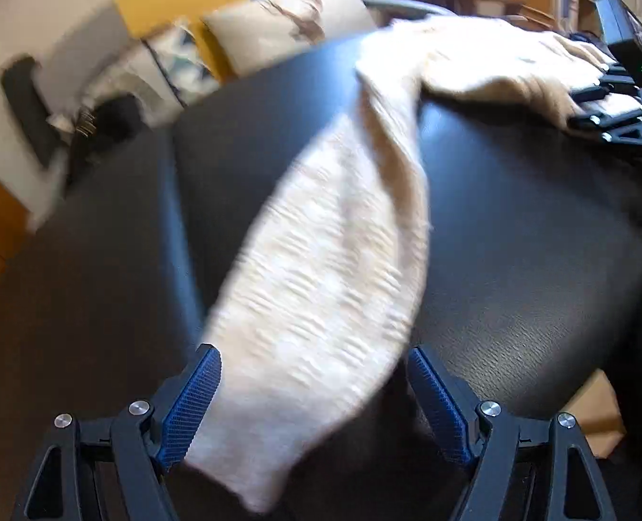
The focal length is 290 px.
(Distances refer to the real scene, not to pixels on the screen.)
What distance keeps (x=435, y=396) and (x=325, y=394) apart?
0.157ft

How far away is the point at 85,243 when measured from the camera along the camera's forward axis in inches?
8.87

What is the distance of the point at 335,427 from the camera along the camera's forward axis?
0.350 ft

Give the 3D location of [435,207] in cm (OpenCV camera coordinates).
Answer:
(6.3, -2.9, 15.0)

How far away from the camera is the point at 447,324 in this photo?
0.117m

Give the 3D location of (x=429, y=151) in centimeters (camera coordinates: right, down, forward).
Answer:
(7.2, -7.3, 17.7)

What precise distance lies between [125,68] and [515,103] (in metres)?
0.923

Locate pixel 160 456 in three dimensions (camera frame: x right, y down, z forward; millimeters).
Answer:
(-39, 48, 52)

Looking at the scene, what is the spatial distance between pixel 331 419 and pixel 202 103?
15.26 inches

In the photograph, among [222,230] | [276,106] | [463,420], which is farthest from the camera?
[276,106]

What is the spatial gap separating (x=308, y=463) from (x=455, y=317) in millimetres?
89

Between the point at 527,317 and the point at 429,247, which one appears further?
the point at 429,247

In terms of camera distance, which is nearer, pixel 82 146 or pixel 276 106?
pixel 276 106

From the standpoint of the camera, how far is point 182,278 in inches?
6.49

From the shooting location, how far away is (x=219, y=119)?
0.276 meters

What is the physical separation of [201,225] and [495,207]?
184 mm

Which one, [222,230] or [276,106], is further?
[276,106]

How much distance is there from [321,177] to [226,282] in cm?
8.5

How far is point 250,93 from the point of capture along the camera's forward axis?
0.296 m

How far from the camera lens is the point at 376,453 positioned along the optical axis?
98 mm

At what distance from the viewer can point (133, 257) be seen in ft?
0.619

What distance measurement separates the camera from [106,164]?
0.325 metres

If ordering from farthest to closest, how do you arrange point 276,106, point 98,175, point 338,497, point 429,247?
1. point 98,175
2. point 276,106
3. point 429,247
4. point 338,497
